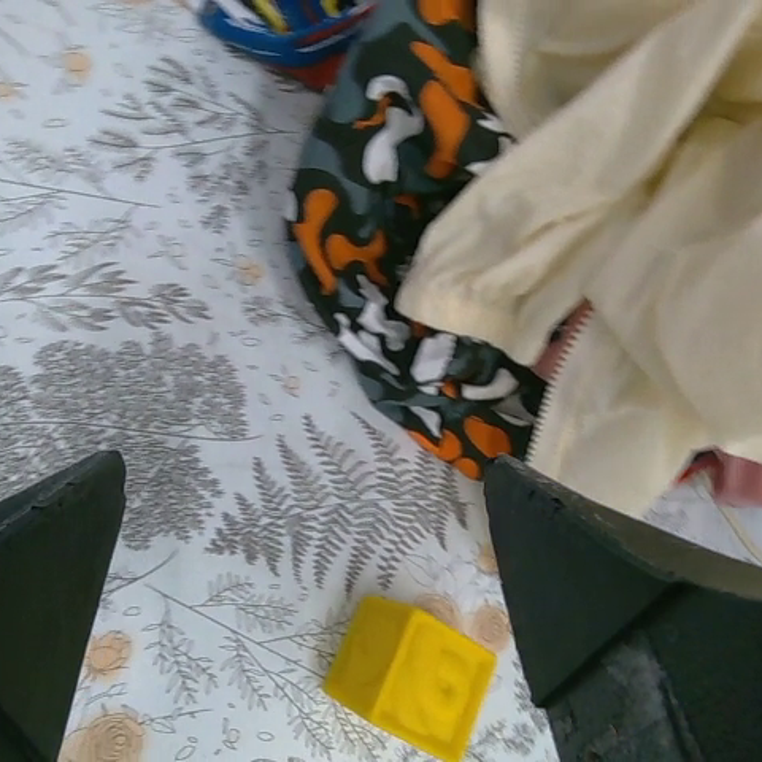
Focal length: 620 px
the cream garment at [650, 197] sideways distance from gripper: 14.5 cm to the right
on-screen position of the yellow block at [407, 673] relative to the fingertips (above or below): below
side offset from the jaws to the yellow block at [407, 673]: 4.7 cm to the right
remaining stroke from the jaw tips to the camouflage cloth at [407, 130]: 19.0 cm
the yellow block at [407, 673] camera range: 28.1 cm
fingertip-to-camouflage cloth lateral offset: 4.6 cm to the right
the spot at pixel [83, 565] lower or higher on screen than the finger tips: lower
